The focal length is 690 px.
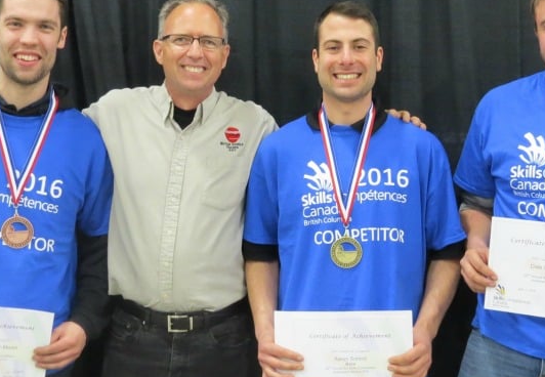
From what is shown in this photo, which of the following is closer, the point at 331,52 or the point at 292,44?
the point at 331,52

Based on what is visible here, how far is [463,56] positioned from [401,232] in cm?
92

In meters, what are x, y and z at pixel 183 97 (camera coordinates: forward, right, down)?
(2.25, -0.29, -0.29)

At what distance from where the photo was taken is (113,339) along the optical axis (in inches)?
88.1

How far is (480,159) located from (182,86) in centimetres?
96

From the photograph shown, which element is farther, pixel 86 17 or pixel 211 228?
pixel 86 17

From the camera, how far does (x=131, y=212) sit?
2.20m

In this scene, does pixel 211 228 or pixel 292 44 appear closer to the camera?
pixel 211 228

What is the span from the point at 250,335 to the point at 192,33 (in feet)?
3.43

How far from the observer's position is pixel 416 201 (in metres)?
2.03

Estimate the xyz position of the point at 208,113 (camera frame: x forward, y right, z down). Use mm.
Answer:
(2285, -210, -247)

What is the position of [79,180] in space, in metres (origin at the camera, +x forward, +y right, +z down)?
(2.09, -0.58, -0.02)

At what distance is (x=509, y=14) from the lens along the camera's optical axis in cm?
257

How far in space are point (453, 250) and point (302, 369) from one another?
22.8 inches

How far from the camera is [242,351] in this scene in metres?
2.22

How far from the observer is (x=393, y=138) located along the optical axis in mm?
2078

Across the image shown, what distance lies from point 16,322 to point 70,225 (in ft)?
1.02

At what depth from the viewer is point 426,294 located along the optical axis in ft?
6.74

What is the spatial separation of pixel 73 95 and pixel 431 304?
1542 millimetres

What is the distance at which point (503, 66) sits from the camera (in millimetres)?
2598

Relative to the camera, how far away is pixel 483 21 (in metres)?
2.60
